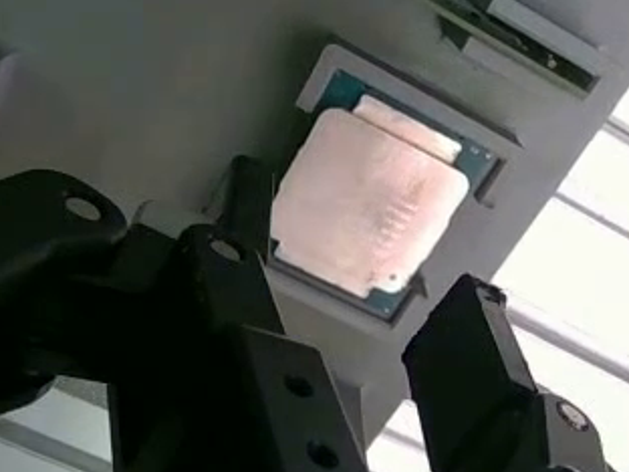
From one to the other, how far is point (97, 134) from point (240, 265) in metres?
0.116

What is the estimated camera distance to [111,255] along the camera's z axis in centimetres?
10.9

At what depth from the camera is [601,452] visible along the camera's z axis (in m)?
0.115

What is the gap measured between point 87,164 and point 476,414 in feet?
0.437

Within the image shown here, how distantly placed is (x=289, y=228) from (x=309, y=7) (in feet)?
0.181

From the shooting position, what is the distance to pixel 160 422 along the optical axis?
0.315 feet

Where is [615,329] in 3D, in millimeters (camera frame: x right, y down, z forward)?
(93, 29, 246)

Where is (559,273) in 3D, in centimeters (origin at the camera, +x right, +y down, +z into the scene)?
(7.3, 1.1, 23.7)

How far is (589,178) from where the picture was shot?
0.226 metres

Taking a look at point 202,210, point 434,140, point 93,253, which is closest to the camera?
point 93,253

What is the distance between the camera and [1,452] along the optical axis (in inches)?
10.38

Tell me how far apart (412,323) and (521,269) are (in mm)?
36

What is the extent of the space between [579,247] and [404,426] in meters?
0.081

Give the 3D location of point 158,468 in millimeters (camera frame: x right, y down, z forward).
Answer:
(-18, 27, 91)

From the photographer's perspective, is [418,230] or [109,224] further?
[418,230]

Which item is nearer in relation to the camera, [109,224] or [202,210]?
[109,224]

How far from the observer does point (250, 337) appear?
0.091 meters

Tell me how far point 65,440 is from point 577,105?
190 mm

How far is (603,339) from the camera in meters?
0.247

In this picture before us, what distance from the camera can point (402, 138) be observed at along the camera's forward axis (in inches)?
7.89

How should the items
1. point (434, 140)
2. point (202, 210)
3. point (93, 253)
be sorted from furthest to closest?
1. point (202, 210)
2. point (434, 140)
3. point (93, 253)

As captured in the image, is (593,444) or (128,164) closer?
(593,444)

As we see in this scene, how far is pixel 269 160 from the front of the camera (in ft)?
0.708
